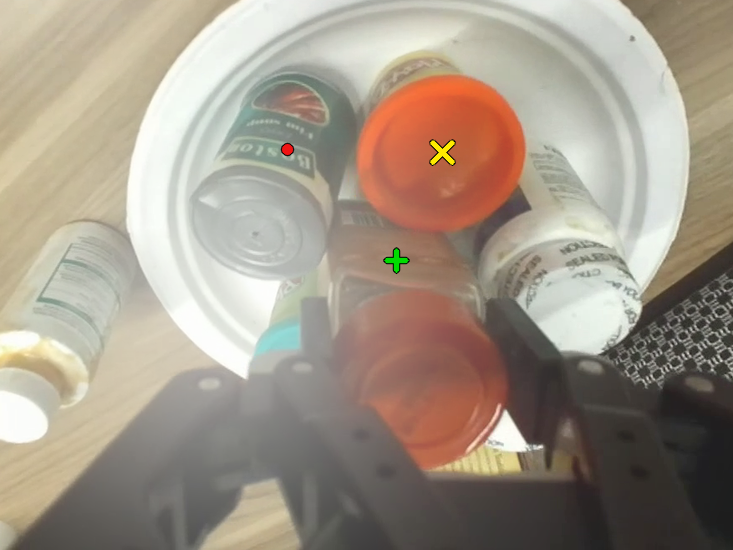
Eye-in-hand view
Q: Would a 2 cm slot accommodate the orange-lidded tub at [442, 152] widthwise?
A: No
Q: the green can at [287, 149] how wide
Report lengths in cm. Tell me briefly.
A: Best guess: 4.0 cm.
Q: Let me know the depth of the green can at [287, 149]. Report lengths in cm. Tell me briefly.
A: It's about 18.7 cm away.
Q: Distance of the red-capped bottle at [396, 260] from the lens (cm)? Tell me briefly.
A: Maybe 17.7 cm.
